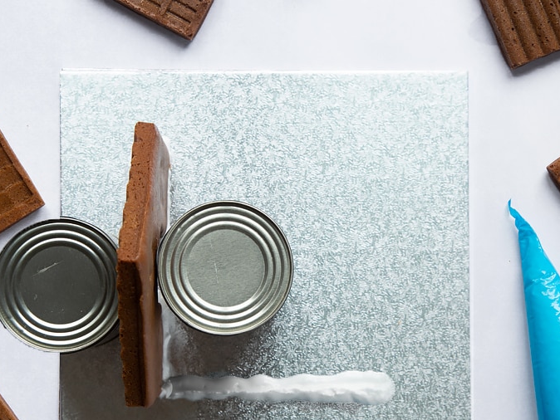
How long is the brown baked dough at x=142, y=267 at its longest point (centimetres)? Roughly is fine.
15 centimetres
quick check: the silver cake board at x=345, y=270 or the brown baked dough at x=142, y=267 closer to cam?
The brown baked dough
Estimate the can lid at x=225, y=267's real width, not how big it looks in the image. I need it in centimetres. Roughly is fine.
7 centimetres
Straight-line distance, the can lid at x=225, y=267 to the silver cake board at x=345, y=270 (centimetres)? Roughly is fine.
10 centimetres
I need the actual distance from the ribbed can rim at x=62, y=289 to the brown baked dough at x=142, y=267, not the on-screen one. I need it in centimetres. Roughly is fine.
8 centimetres
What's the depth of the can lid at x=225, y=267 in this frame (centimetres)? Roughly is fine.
53 centimetres
